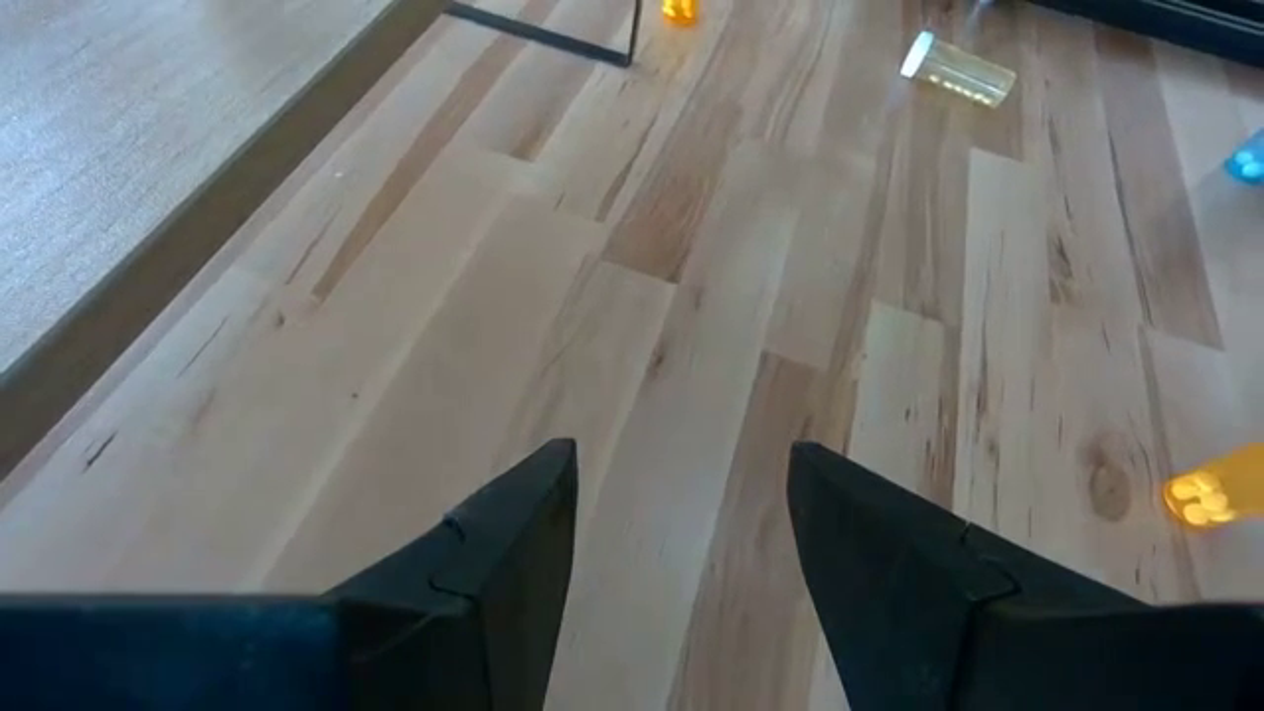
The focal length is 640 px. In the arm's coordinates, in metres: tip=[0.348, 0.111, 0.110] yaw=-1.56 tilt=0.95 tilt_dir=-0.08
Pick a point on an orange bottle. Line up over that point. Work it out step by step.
Orange bottle: at (1213, 494)
Going straight down, the gripper lands at: (624, 628)
Gap right in the picture: about 0.232 m
Gap up in the picture: about 0.051 m
Picture right, in the arm's axes = (cos(yaw), sin(yaw)) = (cos(-1.56), sin(-1.56)) = (0.011, -1.000)
Picture up, in the arm's axes = (-sin(yaw), cos(yaw)) = (1.000, 0.011)
Move = gap right * picture right + gap up * picture up = 0.232 * (0.011, -1.000) + 0.051 * (1.000, 0.011) = (0.054, -0.231) m
Goal = tip + move = (0.348, 0.111) + (0.054, -0.231) = (0.402, -0.120) m
Length of the move = sqrt(0.054^2 + (-0.231)^2) = 0.237 m
Already lined up (within 0.02 m)? 0.237 >= 0.02, so no
